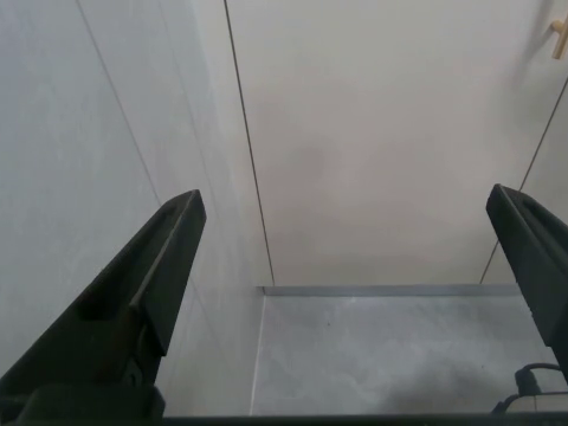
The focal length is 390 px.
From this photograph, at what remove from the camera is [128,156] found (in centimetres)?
29.8

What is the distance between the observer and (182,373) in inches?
16.12

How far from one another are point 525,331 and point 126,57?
2.780 feet

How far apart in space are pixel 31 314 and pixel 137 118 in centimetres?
16.0

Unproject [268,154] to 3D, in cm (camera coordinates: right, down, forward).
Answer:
(-2.1, -8.2, 54.2)

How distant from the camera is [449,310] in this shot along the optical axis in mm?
800

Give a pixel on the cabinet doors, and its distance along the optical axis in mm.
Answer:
(392, 141), 514 mm

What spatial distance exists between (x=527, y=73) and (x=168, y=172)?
424 mm

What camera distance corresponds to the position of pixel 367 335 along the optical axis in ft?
2.55

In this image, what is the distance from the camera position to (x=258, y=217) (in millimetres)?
627

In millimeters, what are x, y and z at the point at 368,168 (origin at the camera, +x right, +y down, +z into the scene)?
(123, -64, 548)

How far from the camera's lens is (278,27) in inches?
16.75

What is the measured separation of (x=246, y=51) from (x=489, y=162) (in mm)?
362

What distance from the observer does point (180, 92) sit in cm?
38.5

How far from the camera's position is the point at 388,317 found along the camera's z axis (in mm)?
801

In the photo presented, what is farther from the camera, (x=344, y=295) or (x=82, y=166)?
(x=344, y=295)

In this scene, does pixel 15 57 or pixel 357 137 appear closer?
pixel 15 57

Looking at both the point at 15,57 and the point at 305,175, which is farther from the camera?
the point at 305,175
